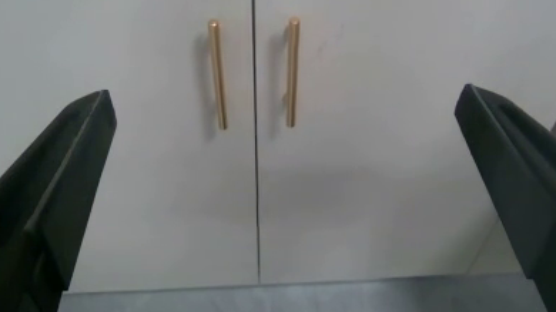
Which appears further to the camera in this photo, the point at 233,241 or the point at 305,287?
the point at 305,287

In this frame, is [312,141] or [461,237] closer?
[312,141]

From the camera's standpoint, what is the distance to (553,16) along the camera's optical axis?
488 millimetres

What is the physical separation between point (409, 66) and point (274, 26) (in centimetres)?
16.5

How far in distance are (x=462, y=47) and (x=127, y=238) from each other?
54.8 cm

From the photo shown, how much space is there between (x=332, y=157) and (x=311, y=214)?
0.14 meters

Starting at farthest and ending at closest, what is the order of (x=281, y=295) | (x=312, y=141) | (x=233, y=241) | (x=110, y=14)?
1. (x=281, y=295)
2. (x=233, y=241)
3. (x=312, y=141)
4. (x=110, y=14)

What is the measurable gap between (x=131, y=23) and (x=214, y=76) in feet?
0.31

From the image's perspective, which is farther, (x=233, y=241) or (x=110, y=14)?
(x=233, y=241)

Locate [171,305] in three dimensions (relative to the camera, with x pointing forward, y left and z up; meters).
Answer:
(1.000, 0.228, -0.318)

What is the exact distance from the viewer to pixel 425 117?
58.8 centimetres

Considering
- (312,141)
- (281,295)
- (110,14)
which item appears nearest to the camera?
(110,14)

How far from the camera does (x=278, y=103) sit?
21.25 inches

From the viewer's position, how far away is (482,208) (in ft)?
2.53

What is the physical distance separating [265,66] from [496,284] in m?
0.81

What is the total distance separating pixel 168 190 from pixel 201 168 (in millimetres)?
65

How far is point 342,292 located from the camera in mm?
1031

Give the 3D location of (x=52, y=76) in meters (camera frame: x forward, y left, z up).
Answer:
(0.467, 0.237, 0.084)

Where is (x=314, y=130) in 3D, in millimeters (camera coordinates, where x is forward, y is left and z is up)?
(581, -45, 33)

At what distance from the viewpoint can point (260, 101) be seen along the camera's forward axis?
0.53 metres

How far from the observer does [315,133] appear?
0.59 meters

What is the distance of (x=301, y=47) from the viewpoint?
48.0 cm

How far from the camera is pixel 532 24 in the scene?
1.616 ft
